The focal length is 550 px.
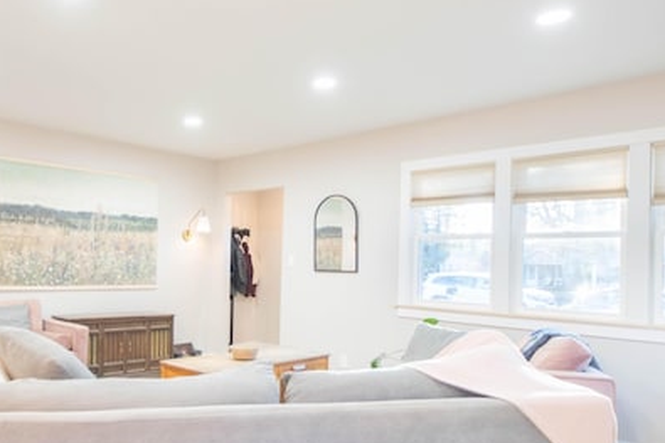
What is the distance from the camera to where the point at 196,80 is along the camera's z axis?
394cm

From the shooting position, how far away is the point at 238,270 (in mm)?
6927

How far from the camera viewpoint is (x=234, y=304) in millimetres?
7399

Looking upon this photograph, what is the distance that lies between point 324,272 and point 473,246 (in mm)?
1593

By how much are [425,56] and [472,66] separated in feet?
1.22

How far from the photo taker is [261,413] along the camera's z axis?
61.6 inches

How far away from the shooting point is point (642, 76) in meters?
3.97

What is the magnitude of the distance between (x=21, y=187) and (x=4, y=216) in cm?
32

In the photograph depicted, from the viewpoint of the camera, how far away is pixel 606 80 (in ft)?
13.2

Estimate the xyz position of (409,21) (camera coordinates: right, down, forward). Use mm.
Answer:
(396, -1051, 3061)

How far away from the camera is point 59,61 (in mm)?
3536

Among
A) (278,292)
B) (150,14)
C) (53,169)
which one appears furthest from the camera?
(278,292)

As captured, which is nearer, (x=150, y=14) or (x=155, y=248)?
(x=150, y=14)

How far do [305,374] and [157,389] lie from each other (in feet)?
1.63

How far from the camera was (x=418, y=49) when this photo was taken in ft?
11.3

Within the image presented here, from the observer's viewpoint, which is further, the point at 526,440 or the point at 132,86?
the point at 132,86

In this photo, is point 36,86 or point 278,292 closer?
point 36,86

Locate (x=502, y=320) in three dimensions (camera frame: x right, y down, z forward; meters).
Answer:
(1.33, 0.79, 4.48)

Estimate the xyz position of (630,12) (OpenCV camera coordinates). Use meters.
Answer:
(1.47, -1.03, 3.01)

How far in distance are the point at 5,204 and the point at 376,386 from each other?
4.53 metres

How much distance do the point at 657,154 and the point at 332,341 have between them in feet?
10.4

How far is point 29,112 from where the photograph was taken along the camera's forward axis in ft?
15.5

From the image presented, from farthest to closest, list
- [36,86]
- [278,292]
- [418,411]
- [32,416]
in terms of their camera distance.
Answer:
[278,292] > [36,86] > [418,411] > [32,416]
